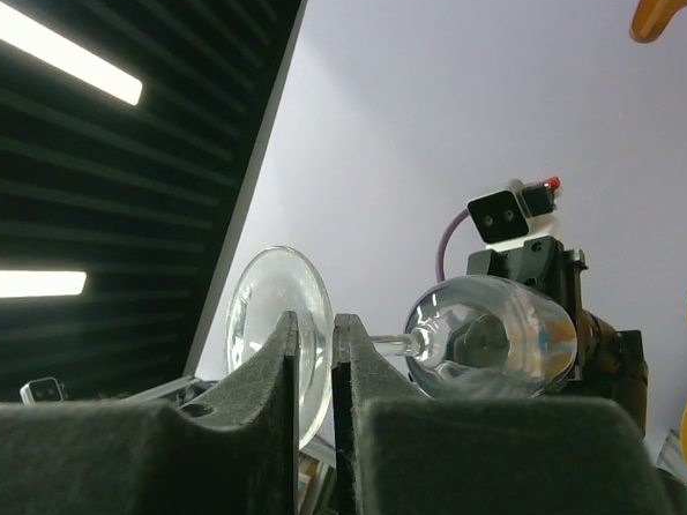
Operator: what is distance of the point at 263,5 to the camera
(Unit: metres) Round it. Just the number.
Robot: 2.5
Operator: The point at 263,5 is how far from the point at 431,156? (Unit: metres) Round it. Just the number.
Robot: 2.1
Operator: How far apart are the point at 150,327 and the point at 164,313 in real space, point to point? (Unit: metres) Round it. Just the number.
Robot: 0.1
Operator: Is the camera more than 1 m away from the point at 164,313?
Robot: Yes
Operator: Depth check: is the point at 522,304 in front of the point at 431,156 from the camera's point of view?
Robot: Yes
